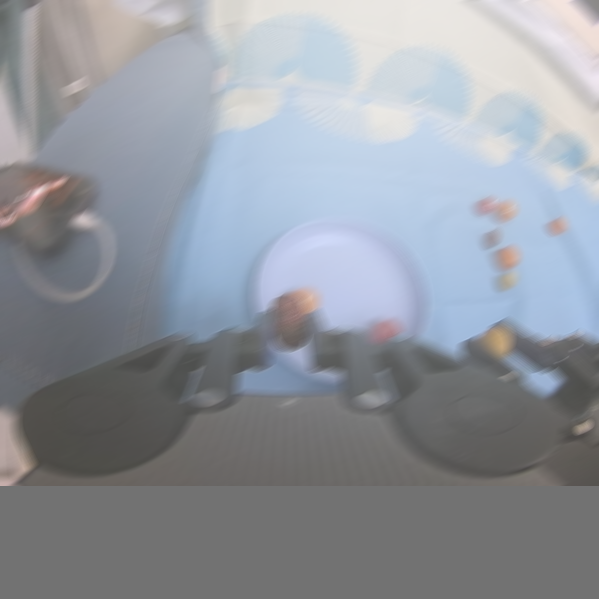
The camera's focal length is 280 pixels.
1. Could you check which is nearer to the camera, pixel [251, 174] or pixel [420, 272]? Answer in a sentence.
Looking at pixel [251, 174] and pixel [420, 272], the camera sits closer to pixel [420, 272].
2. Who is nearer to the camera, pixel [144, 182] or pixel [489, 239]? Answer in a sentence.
Measured from the camera, the closer of pixel [144, 182] and pixel [489, 239] is pixel [144, 182].
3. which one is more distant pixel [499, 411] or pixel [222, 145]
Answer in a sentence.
Comparing pixel [222, 145] and pixel [499, 411], the more distant object is pixel [222, 145].
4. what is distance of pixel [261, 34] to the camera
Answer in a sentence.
Along the camera's viewing axis, pixel [261, 34] is 0.427 meters out.
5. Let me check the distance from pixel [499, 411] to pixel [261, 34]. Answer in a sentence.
A string stretched from pixel [499, 411] to pixel [261, 34] would measure 0.609 meters.
